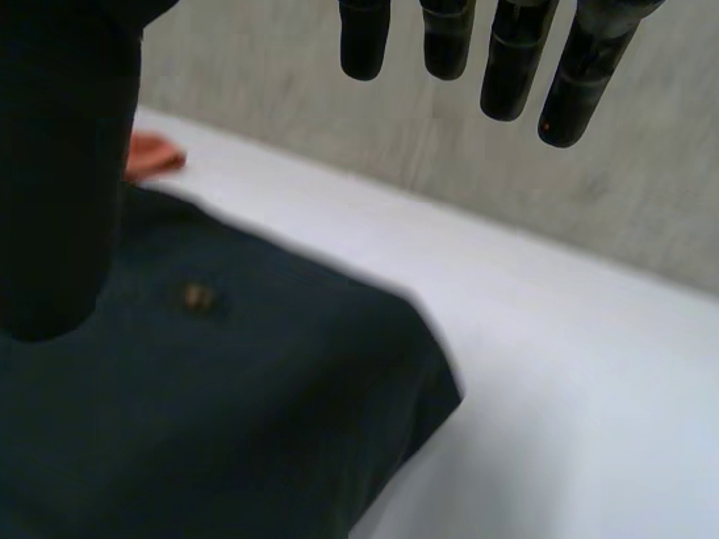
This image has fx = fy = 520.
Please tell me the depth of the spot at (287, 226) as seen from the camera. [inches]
Somewhere near 19.0 inches.
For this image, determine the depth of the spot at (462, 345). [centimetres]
Around 34.9 centimetres.
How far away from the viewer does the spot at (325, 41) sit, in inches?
26.5 inches.
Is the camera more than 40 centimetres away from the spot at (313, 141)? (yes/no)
yes
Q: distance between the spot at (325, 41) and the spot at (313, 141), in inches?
5.2 inches
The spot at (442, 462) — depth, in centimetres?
Around 24.9 centimetres.
